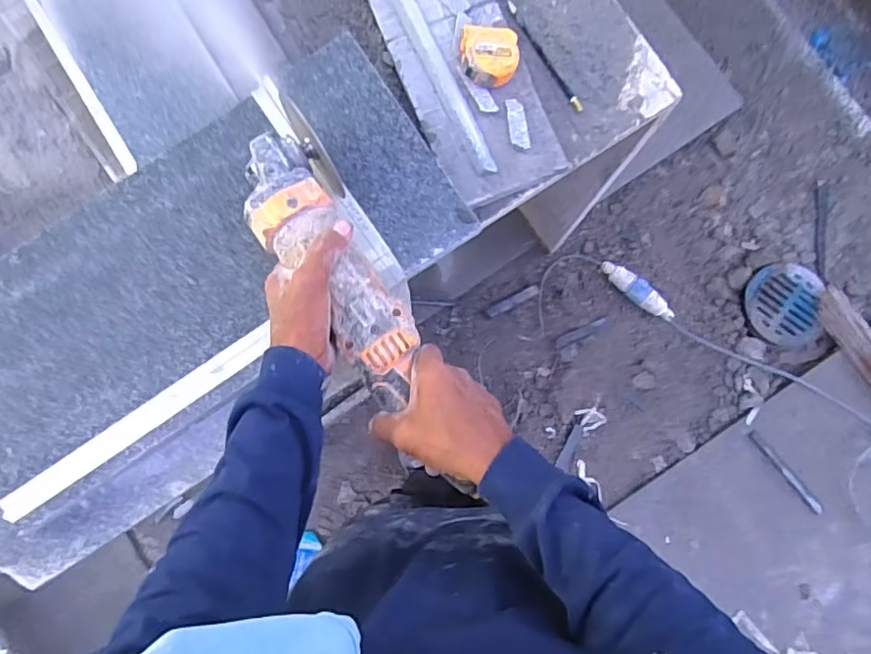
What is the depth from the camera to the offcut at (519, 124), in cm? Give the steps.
Edges: (513, 98), (522, 149)
Physical size parallel to the image plane ≈ 5.4 cm
Size in pixels = √((522 − 513)² + (149 − 98)²) = 52 px
Focal length ≈ 570 px
Depth = focal length × physical size / size in pixels = 570 × 5.4 / 52 = 59.2 cm
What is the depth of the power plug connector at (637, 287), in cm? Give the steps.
Edges: (603, 261), (671, 319)
Physical size parallel to the image plane ≈ 20.8 cm
Size in pixels = √((671 − 603)² + (319 − 261)²) = 89 px
Depth = focal length × physical size / size in pixels = 570 × 20.8 / 89 = 133.2 cm
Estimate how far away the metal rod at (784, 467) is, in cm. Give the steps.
Edges: (750, 430), (821, 513)
Physical size parallel to the image plane ≈ 24.5 cm
Size in pixels = √((821 − 750)² + (513 − 430)²) = 109 px
Depth = focal length × physical size / size in pixels = 570 × 24.5 / 109 = 128.1 cm
